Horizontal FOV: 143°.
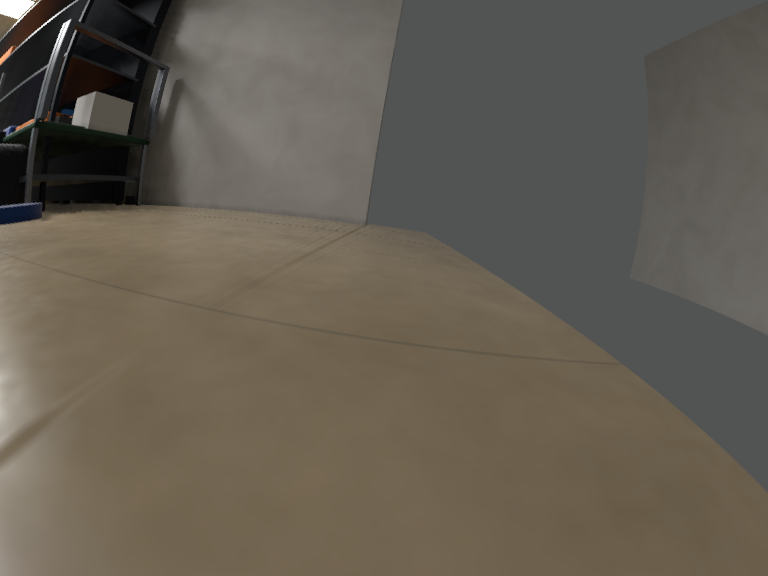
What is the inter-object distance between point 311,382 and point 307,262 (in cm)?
43.6

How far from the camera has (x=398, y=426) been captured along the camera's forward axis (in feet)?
0.573

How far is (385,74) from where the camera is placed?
1.960 meters

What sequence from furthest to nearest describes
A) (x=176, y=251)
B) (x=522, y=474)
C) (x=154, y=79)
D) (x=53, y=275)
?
(x=154, y=79)
(x=176, y=251)
(x=53, y=275)
(x=522, y=474)

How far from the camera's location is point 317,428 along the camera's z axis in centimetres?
16.1

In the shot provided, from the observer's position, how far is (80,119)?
1.236 m

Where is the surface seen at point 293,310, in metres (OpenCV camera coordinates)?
(-0.103, 0.026, 0.339)

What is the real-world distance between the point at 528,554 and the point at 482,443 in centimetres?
8.1

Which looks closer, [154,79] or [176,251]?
[176,251]

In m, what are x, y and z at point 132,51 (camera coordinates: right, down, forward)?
(-1.927, -1.812, 1.271)

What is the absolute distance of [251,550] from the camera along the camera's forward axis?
3.10 inches

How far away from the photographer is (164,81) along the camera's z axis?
177.8 cm

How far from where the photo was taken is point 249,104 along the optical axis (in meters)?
2.023

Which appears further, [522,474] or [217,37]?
[217,37]

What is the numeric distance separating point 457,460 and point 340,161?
2.275 meters

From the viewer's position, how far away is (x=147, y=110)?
1.995 meters

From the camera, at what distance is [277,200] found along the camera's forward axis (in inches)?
87.36

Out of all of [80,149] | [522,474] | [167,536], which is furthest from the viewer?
[80,149]

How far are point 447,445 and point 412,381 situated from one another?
7.3cm

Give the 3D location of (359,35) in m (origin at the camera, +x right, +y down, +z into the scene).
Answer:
(-0.196, -2.015, 1.870)

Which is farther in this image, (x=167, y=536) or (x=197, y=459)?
(x=197, y=459)

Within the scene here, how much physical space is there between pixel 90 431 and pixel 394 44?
2.689m

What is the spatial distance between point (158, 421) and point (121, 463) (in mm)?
38
